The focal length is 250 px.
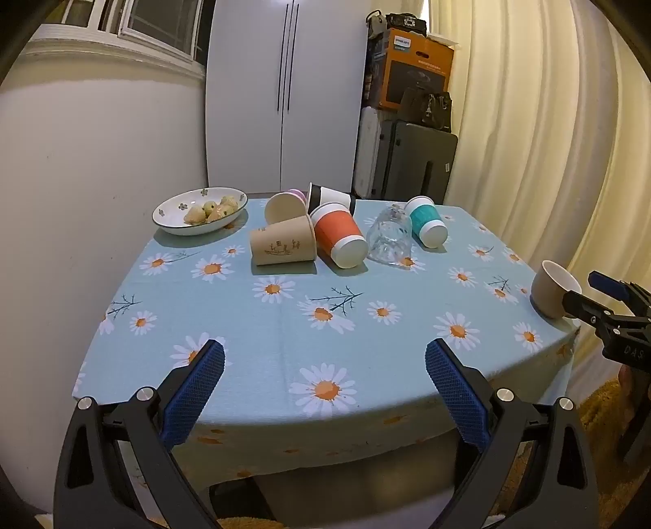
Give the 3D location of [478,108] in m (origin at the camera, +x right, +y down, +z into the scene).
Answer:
(0.807, -0.872, 0.945)

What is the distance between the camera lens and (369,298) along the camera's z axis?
330mm

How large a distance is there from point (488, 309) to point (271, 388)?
325 millimetres

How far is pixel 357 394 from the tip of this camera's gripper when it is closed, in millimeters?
121

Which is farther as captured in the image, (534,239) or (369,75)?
(369,75)

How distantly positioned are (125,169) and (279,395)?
33.89 inches

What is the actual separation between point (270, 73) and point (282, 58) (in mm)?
128

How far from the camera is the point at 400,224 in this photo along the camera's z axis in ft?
1.355

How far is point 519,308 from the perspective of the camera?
0.331 meters

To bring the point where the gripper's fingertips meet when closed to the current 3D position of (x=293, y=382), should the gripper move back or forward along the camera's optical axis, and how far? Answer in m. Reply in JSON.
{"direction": "forward", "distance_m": 0.092}

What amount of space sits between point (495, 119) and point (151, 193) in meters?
1.620

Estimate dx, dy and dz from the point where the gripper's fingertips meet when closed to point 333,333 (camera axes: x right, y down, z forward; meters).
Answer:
(0.007, 0.034, 0.146)

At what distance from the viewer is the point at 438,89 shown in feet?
3.660

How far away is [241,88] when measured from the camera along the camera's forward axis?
1194 mm

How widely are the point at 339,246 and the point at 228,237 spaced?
0.691ft

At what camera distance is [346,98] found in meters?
1.361

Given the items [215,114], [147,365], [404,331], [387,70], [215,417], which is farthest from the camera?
[215,114]

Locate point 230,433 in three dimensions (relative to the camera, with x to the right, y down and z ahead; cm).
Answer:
(-9.1, 15.1, 18.8)

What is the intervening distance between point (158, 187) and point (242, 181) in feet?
2.568

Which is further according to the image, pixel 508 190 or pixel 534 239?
pixel 508 190

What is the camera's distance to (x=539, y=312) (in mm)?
323

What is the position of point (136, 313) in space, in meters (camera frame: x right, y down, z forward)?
(-0.251, 0.054, 0.258)

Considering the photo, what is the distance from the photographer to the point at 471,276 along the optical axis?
0.392m

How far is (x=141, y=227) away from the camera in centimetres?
74.4

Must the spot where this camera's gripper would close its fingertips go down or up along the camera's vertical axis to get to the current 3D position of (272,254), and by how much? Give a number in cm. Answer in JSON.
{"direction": "up", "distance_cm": 6.0}

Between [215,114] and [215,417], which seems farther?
[215,114]

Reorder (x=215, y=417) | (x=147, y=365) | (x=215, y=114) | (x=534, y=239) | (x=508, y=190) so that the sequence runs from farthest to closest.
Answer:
(x=215, y=114), (x=508, y=190), (x=534, y=239), (x=147, y=365), (x=215, y=417)
